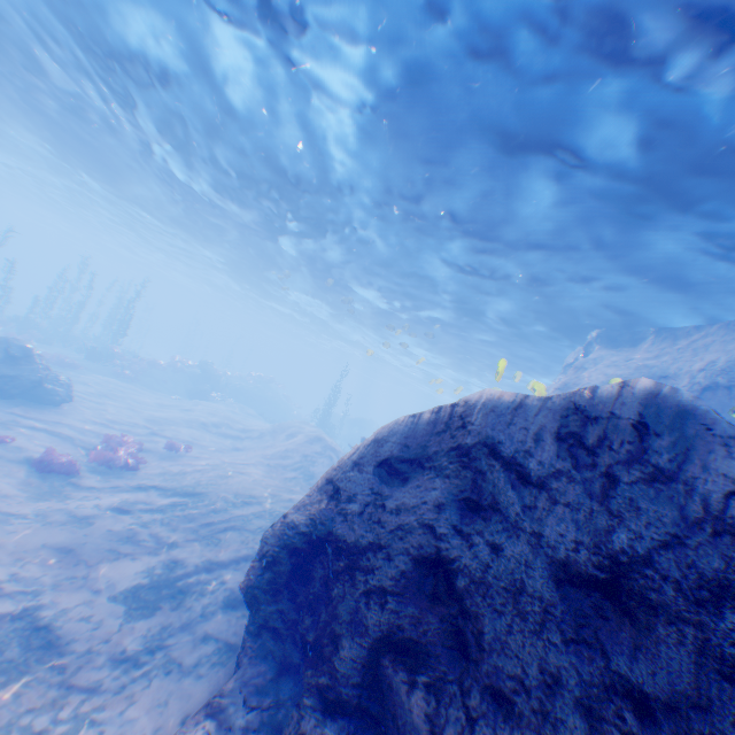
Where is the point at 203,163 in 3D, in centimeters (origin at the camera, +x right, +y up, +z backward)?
(-738, 919, -1656)

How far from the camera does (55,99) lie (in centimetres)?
1659

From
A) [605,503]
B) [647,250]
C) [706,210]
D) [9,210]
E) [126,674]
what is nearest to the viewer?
[605,503]

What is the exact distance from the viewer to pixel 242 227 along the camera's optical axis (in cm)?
2273

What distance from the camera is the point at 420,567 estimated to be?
4133mm

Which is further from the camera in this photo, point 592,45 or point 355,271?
point 355,271

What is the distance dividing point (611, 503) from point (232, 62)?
42.8 feet

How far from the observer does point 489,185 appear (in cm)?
1041

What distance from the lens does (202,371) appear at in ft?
118

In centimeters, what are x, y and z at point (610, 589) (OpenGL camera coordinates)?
(201, -184, -304)

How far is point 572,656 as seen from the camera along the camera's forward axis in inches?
118

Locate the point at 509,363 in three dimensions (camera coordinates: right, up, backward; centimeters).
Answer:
(1034, 29, -2680)

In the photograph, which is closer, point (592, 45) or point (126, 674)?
point (126, 674)

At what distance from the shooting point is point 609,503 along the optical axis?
336 cm

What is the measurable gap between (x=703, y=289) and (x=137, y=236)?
46.7 m

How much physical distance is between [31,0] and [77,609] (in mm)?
16672

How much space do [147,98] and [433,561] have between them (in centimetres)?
1752

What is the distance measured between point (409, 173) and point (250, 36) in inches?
206

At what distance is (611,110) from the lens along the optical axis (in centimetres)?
712

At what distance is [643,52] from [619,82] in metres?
0.56

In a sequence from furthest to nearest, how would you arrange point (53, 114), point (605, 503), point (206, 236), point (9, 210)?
point (9, 210) > point (206, 236) > point (53, 114) > point (605, 503)

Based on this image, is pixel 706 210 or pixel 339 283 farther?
pixel 339 283

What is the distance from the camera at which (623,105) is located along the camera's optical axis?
694cm
